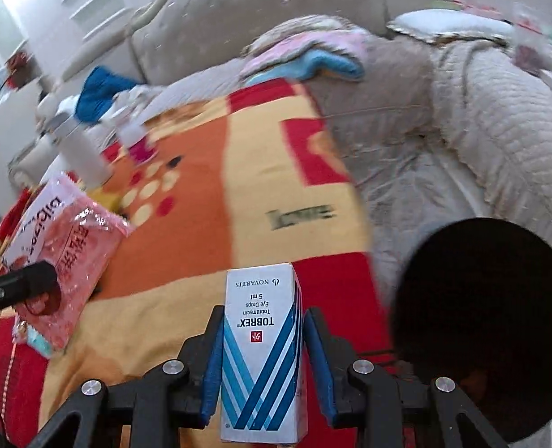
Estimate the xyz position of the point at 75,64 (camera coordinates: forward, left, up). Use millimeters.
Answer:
(1369, 1423, 1216)

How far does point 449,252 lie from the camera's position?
21.4 centimetres

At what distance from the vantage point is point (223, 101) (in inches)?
20.51

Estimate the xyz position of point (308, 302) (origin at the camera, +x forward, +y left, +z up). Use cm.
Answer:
(18.9, -2.3, -5.5)

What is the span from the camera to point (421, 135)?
3.371ft

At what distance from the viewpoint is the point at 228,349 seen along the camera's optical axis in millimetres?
93

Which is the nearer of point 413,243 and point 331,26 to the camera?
point 413,243

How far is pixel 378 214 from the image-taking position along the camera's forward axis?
0.86m

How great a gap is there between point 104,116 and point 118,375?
1599 mm

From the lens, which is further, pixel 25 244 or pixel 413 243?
pixel 413 243

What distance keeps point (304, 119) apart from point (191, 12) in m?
1.36

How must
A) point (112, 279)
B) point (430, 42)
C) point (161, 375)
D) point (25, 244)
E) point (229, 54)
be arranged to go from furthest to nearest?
point (229, 54) → point (430, 42) → point (112, 279) → point (25, 244) → point (161, 375)

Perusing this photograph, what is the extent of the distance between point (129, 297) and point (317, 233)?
19.0 centimetres

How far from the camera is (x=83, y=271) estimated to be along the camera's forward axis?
12.7cm

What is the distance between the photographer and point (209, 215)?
0.28 meters

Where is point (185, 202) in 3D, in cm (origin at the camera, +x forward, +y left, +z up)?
(31.0, 10.5, 2.6)

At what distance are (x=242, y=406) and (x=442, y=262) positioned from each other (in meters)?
0.21

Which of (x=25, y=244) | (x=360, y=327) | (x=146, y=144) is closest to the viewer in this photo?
(x=25, y=244)

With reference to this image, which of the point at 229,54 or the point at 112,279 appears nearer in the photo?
the point at 112,279

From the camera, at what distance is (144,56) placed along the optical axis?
134.7 cm

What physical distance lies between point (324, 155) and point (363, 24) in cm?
143.6

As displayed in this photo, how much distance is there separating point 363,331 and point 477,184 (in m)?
0.92

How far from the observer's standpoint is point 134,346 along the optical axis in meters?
0.20
